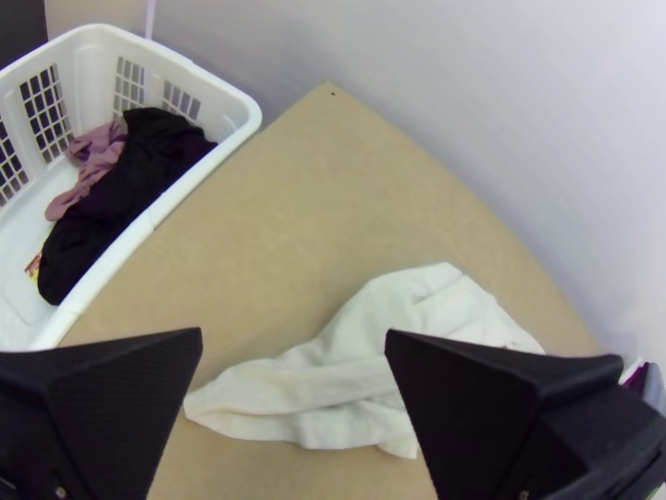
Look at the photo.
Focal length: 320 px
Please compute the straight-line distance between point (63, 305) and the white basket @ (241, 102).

320 mm

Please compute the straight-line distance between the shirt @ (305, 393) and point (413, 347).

167 mm

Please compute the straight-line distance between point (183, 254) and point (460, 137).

457 mm

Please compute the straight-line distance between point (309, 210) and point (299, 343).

136 mm

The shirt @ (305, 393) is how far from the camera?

230 mm

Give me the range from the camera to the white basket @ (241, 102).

374 mm

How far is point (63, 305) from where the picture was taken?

185 mm

